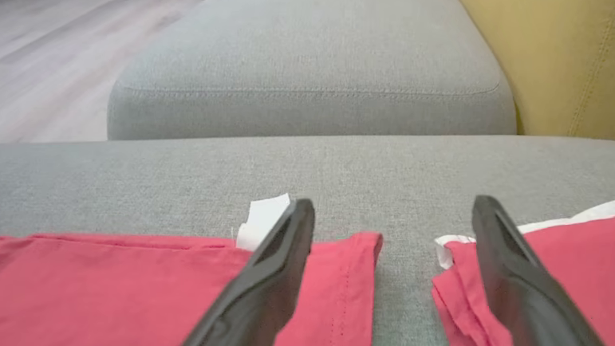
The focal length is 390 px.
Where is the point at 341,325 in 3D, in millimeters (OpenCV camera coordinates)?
(15, 67, 172)

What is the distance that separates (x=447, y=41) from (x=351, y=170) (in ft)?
1.219

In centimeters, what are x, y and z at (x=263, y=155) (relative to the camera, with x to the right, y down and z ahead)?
(-3.4, -1.4, 32.7)

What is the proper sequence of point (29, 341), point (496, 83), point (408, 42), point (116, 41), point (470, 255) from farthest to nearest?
1. point (116, 41)
2. point (408, 42)
3. point (496, 83)
4. point (29, 341)
5. point (470, 255)

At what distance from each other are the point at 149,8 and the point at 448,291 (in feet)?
7.488

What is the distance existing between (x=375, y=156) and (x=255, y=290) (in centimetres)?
24.3

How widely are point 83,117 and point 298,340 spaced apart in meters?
1.228

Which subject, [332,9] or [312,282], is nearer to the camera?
[312,282]

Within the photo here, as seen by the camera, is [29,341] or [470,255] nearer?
[470,255]

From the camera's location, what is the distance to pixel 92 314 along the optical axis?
0.201 metres

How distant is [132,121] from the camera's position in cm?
54.9

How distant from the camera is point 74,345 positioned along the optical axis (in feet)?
0.616

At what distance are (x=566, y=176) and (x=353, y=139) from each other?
180mm

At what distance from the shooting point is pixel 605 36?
361mm

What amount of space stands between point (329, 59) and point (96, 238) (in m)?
0.373

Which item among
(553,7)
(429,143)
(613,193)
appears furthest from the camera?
(553,7)

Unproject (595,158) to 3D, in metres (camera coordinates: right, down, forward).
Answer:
(0.246, -0.013, 0.296)

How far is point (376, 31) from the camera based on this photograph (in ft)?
1.882

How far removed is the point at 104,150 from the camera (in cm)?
35.6

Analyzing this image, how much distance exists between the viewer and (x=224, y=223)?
250 millimetres

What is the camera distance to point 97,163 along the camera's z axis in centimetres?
33.4

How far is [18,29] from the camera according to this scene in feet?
6.423

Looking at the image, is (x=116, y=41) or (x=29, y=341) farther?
(x=116, y=41)
